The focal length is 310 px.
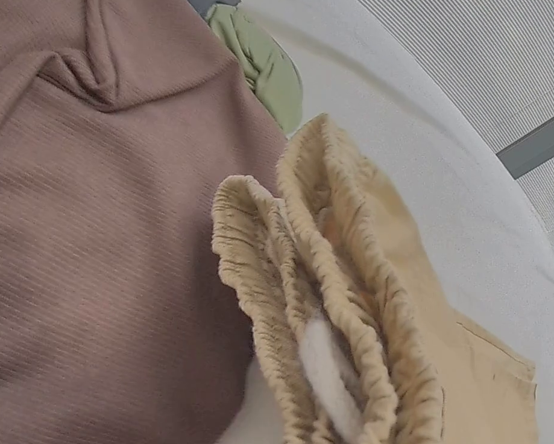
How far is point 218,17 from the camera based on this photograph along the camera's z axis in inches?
9.21

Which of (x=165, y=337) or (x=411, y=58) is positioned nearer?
(x=165, y=337)

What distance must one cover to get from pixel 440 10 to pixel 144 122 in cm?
125.3

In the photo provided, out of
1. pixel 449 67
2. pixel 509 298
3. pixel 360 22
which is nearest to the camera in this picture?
pixel 509 298

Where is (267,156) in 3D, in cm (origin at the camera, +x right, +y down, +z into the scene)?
(-0.7, -4.3, 20.9)

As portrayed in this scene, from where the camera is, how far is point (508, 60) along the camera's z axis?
0.974 meters

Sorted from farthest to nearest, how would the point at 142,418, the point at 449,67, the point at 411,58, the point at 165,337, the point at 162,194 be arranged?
the point at 449,67 → the point at 411,58 → the point at 162,194 → the point at 165,337 → the point at 142,418

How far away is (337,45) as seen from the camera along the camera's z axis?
0.467 meters

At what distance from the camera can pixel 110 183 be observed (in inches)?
5.24

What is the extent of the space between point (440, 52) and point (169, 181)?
1297 millimetres

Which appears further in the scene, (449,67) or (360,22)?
(449,67)

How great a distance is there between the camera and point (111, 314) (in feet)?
0.390

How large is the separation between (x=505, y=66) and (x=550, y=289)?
0.916 metres

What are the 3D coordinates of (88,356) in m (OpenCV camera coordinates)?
(-0.075, 0.048, 0.108)

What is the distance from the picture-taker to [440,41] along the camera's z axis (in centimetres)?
102.3

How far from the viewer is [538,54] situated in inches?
35.86

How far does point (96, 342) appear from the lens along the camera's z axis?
4.40 inches

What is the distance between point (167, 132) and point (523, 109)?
1.527 meters

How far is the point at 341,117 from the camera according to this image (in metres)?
0.355

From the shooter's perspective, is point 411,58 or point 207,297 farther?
point 411,58

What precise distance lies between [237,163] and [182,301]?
0.095m

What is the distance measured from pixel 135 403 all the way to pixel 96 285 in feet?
0.158

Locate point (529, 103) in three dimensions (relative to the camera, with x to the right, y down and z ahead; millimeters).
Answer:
(1066, -569, 1059)
